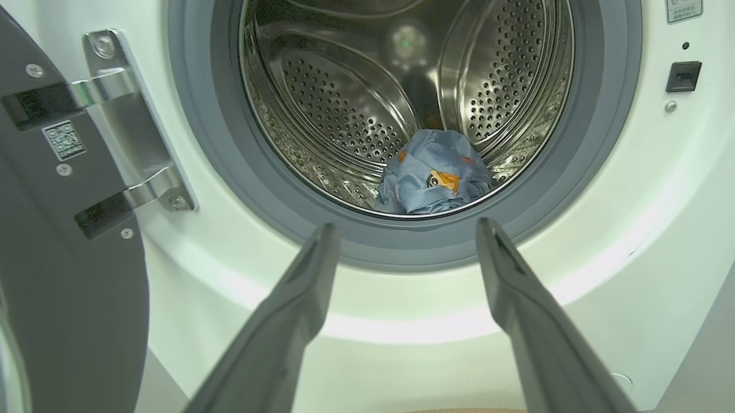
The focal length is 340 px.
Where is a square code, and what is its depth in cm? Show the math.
Location: (63, 139)
Edges: (55, 124), (73, 156)
Span in the image = √((73 - 55)² + (156 - 124)²) = 37 px
Real span ≈ 1.9 cm
Distance = focal length · real span / span in the image = 340 · 1.9 / 37 = 17.5 cm
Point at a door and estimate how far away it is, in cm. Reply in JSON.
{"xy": [54, 289], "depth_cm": 17.4}
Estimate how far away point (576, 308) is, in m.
0.314
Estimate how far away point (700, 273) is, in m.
0.298
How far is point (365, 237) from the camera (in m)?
0.313
